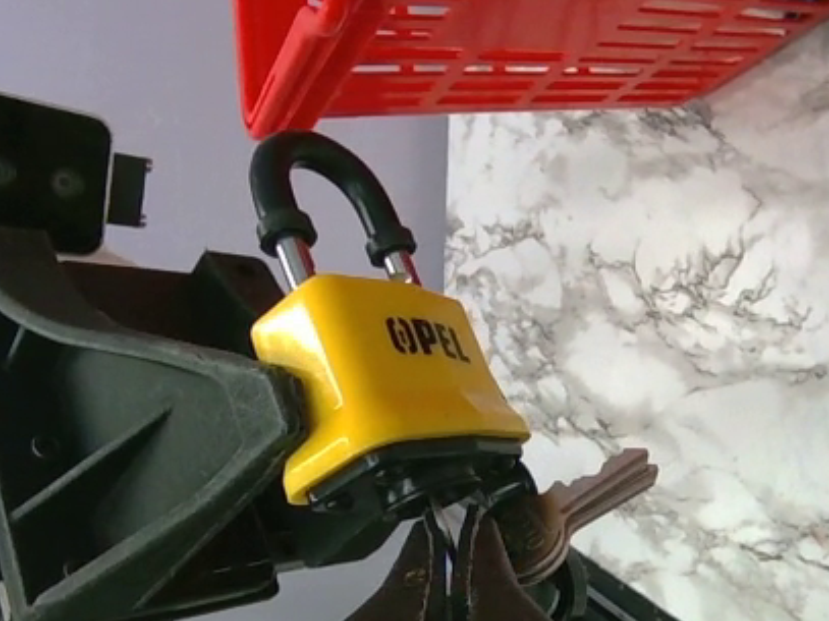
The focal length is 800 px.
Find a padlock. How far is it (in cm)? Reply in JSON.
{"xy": [414, 430], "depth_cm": 13.0}
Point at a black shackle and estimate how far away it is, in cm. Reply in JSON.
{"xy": [288, 233], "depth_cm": 14.5}
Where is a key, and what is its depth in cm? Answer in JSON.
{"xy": [536, 524], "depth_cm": 16.1}
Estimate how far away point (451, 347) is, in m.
0.15
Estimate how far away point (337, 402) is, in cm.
13.0
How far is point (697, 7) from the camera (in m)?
0.33
